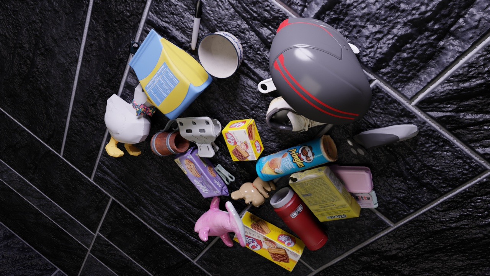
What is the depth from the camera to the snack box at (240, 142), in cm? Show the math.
Opposite edges: (235, 120), (249, 160)
Actual span across the line of sight ≈ 12.3 cm
Span in the image = √((249 - 235)² + (160 - 120)²) = 42 px
Focal length ≈ 350 px
Depth = focal length · actual span / span in the image = 350 · 12.3 / 42 = 102.5 cm
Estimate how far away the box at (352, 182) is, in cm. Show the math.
Opposite edges: (339, 165), (375, 208)
Actual span across the line of sight ≈ 15.4 cm
Span in the image = √((375 - 339)² + (208 - 165)²) = 56 px
Depth = focal length · actual span / span in the image = 350 · 15.4 / 56 = 96.2 cm
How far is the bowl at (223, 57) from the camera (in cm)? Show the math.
Opposite edges: (220, 31), (220, 78)
Actual span across the line of sight ≈ 11.9 cm
Span in the image = 78 - 31 = 47 px
Depth = focal length · actual span / span in the image = 350 · 11.9 / 47 = 88.6 cm
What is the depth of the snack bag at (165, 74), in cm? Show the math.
Opposite edges: (137, 48), (196, 98)
Actual span across the line of sight ≈ 21.5 cm
Span in the image = √((196 - 137)² + (98 - 48)²) = 77 px
Depth = focal length · actual span / span in the image = 350 · 21.5 / 77 = 97.7 cm
